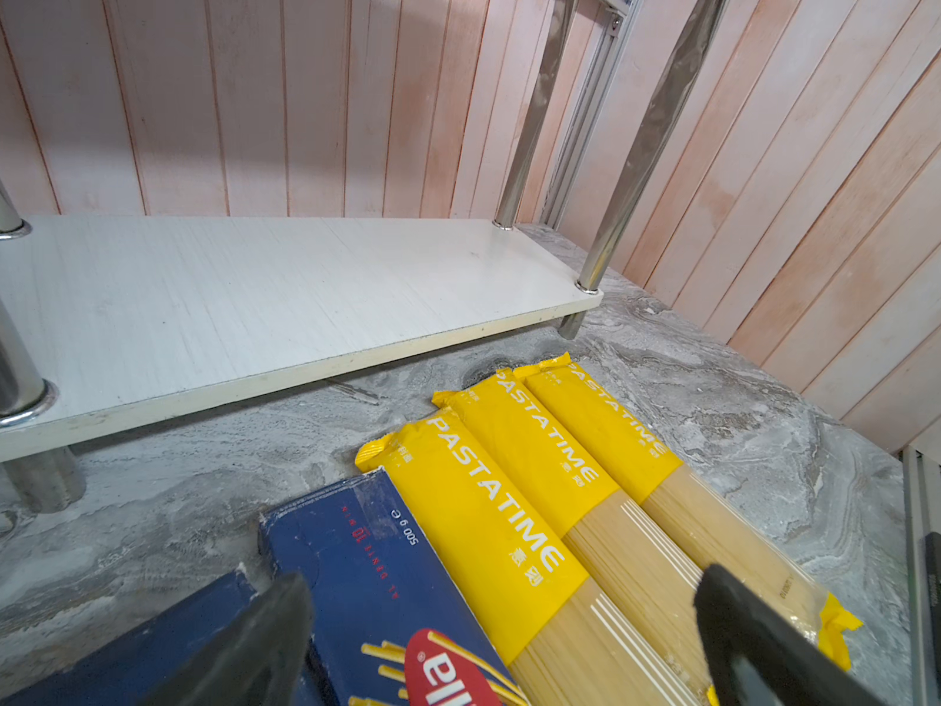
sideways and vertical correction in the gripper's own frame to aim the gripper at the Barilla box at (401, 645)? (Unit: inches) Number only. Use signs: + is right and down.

[-1.8, 3.7]

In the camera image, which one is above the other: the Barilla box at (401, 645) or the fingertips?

the fingertips

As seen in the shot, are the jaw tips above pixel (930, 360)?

no

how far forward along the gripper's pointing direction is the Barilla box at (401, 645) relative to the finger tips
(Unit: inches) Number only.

1.5

